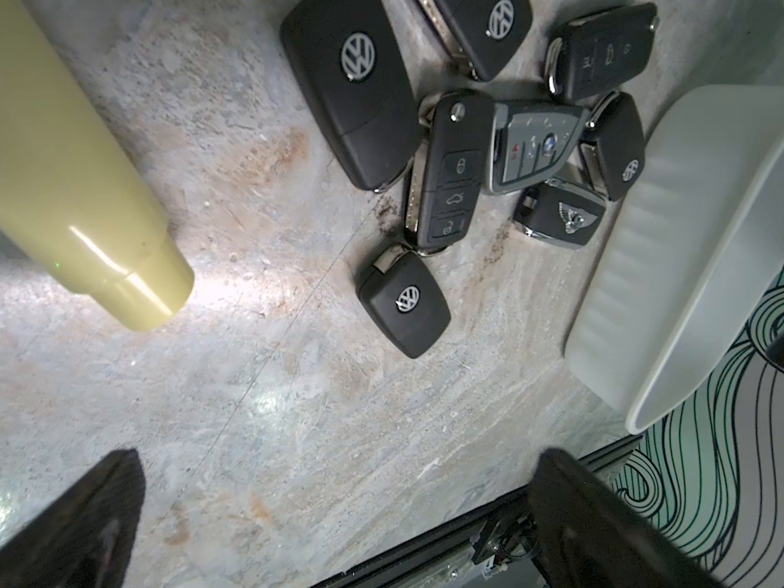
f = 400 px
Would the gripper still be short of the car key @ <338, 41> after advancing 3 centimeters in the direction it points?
Yes

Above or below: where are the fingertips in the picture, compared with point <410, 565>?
Above

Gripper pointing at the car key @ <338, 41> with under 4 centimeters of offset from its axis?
No

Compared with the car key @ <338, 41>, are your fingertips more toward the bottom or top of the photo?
Bottom

